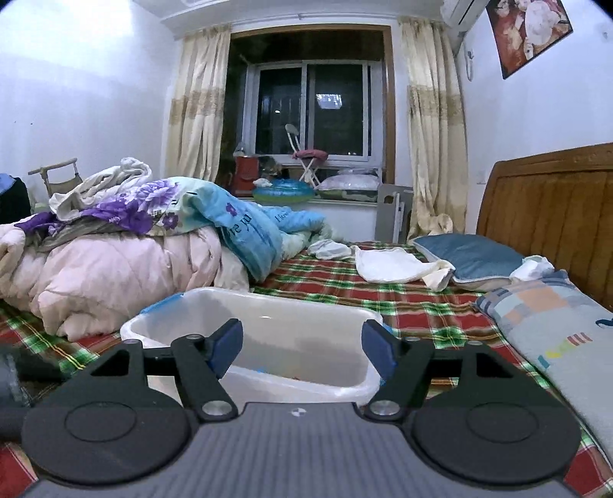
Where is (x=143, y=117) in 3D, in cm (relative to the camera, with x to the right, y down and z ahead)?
(-133.0, -116.9, 193.0)

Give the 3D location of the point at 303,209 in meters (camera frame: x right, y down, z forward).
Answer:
(0.010, -0.366, 2.183)

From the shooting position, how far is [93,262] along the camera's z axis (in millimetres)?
474

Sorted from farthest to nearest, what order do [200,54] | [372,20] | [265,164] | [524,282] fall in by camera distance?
[265,164], [200,54], [372,20], [524,282]

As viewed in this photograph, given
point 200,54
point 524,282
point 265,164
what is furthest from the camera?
point 265,164

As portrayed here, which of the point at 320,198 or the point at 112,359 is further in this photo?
the point at 320,198

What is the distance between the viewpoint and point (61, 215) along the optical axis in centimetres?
51.9

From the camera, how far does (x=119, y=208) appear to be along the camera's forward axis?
55.9cm

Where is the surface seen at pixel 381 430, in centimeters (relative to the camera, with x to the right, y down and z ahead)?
(1.6, 3.4, 4.7)

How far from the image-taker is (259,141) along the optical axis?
282.8 centimetres

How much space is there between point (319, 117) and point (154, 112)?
1589 millimetres

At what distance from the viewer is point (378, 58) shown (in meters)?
2.288

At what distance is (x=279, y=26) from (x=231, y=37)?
45.2 cm

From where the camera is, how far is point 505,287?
0.636 meters

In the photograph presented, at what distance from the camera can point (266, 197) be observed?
84.94 inches

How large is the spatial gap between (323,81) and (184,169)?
1658mm

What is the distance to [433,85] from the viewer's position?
5.578ft

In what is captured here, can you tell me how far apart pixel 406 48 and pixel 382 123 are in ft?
2.844

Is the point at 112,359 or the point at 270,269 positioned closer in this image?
the point at 112,359

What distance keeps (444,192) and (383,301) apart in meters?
1.494

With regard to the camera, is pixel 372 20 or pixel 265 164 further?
pixel 265 164

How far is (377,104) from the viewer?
2.464 m

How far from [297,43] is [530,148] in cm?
232.3
